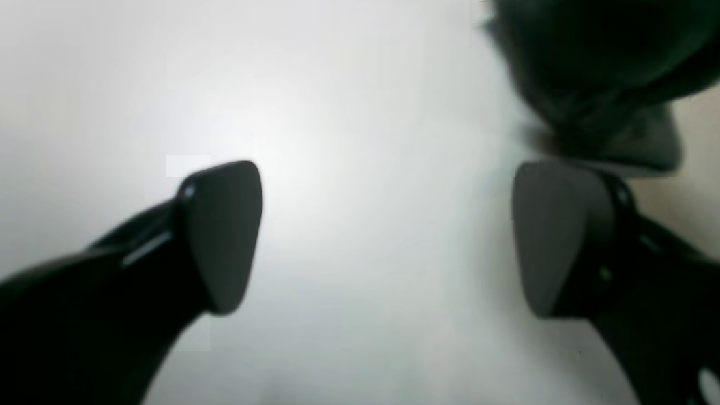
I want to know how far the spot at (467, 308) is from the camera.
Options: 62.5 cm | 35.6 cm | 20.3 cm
20.3 cm
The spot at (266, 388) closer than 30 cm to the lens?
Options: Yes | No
Yes
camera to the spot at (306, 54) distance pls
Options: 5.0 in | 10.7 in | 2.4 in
10.7 in
